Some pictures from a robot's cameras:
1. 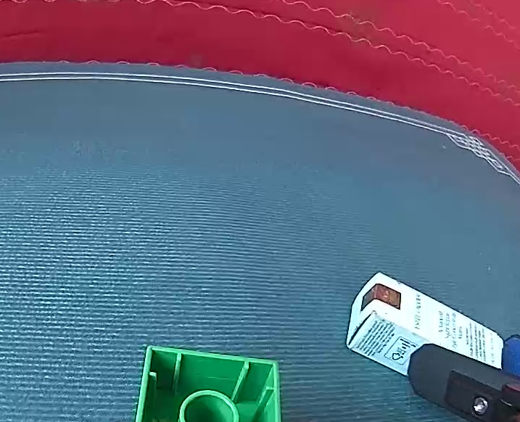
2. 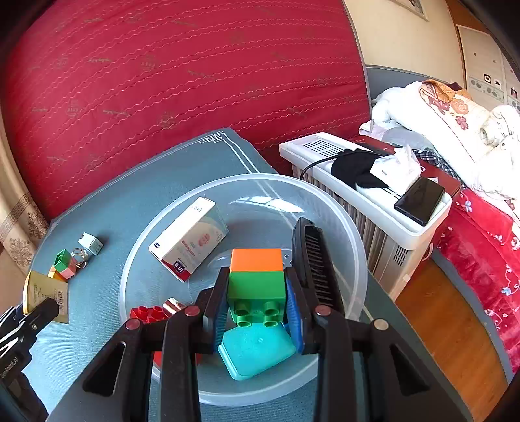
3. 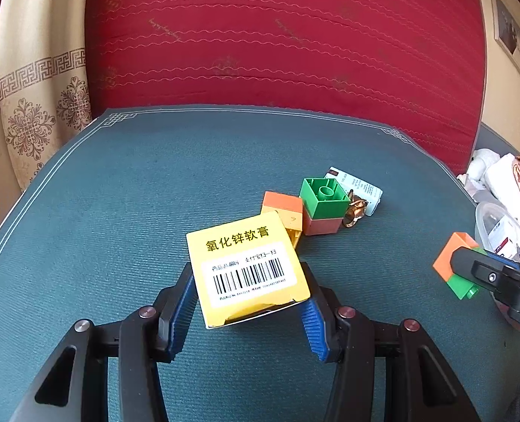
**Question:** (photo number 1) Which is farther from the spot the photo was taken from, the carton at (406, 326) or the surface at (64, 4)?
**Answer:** surface at (64, 4)

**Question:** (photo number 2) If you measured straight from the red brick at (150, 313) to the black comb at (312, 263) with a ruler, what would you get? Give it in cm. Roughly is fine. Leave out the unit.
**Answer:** 13

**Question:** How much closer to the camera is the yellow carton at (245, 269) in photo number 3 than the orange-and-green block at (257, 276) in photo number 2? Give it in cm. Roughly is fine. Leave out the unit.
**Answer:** 2

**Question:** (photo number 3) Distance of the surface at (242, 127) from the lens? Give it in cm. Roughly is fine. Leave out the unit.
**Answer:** 37

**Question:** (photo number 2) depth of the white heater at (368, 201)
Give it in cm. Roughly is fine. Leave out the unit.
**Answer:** 35

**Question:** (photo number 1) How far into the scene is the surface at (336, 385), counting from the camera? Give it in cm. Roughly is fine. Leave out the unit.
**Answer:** 15

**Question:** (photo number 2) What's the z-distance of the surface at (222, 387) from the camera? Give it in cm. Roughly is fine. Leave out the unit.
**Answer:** 10

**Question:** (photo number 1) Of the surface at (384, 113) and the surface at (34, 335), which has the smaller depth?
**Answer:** surface at (34, 335)

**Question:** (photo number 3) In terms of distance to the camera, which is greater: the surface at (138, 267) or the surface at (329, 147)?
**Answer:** surface at (329, 147)

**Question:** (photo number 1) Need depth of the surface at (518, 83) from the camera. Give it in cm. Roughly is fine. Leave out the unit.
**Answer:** 66

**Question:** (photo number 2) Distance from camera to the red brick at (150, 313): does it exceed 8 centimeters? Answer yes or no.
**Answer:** Yes.

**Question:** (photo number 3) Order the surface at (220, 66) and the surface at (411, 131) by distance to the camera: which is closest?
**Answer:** surface at (220, 66)

